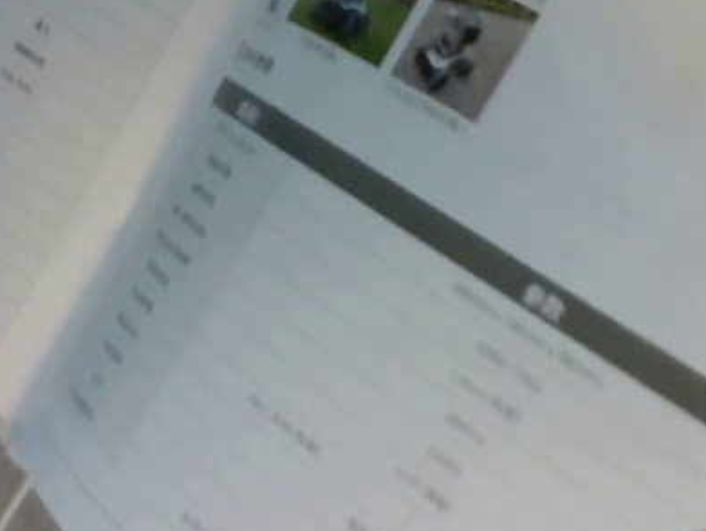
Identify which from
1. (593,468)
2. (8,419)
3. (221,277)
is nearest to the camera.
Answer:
(593,468)

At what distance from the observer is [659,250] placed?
22.5cm

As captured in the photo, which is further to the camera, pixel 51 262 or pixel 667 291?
pixel 51 262

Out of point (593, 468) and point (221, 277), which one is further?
point (221, 277)

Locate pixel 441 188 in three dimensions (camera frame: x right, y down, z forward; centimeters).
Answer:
(2.0, -1.7, 24.6)

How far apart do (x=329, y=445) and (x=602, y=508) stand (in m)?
0.062

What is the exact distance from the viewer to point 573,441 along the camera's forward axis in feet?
0.737

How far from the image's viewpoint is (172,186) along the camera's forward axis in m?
0.289

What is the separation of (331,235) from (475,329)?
0.140ft

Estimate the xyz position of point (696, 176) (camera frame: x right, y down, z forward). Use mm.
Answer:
(70, -18, 225)

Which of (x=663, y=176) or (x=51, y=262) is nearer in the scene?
(x=663, y=176)

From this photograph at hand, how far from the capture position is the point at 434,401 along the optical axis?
237 millimetres

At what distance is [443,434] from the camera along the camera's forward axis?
0.235 metres

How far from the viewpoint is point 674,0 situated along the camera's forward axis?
0.233 m

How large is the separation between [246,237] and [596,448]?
99mm

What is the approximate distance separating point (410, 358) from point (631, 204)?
0.057 m

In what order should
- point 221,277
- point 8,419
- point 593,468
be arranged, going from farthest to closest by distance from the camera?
point 8,419 → point 221,277 → point 593,468

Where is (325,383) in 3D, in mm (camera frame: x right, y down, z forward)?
(-6, 27, 249)

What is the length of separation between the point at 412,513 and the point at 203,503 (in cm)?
5.3

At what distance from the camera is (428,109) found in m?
0.252

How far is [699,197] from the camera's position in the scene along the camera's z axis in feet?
0.735

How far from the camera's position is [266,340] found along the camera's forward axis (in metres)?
0.258

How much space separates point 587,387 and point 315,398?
62 mm
